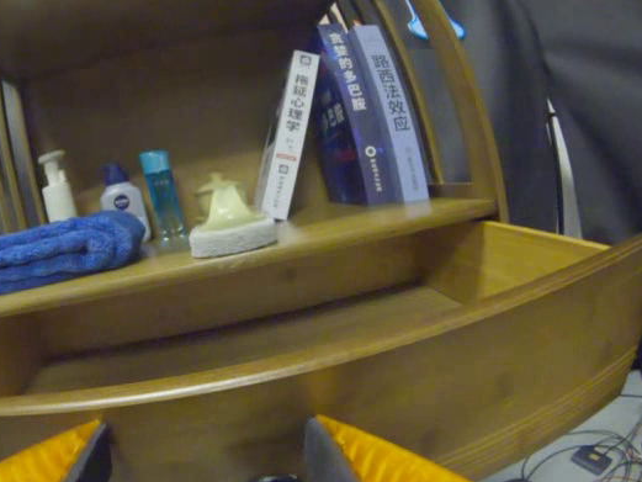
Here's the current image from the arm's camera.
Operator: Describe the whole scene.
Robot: A wooden piece of furniture with a curved front has its drawer pulled open, and the part of the drawer in view looks empty. On the shelf above are a blue towel, a few bottles, a pale-handled scrubbing brush and some upright books with Chinese titles. Orange and dark gripper fingers show at the bottom, with dark fabric on the right and cables on the floor at the lower right.
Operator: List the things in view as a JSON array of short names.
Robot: ["blue towel", "white pump bottle", "white bottle with dark blue cap", "teal bottle", "scrubbing brush", "books", "wooden shelf", "open drawer", "dark fabric", "cables", "gripper fingers"]
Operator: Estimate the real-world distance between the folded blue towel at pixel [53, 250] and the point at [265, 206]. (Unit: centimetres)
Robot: ~25.6 cm
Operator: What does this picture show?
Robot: It shows a wooden cabinet with an open drawer below a shelf that holds books, bottles, a brush and a blue towel.
